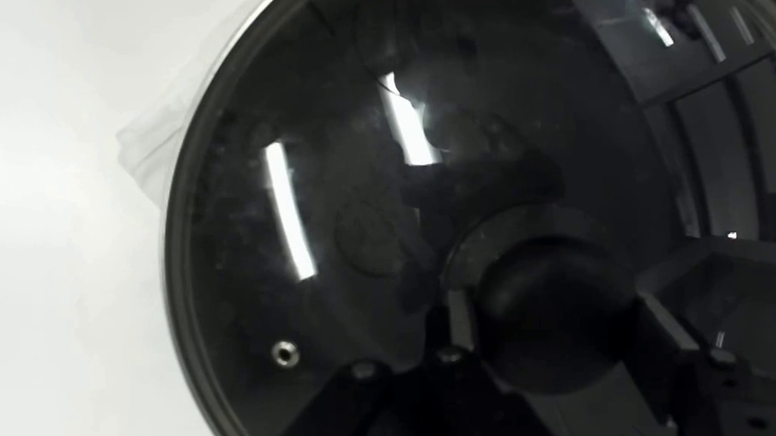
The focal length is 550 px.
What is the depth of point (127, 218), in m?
0.32
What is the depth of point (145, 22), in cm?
30.3
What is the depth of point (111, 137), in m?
0.31
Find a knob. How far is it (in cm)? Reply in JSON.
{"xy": [558, 316], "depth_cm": 15.5}
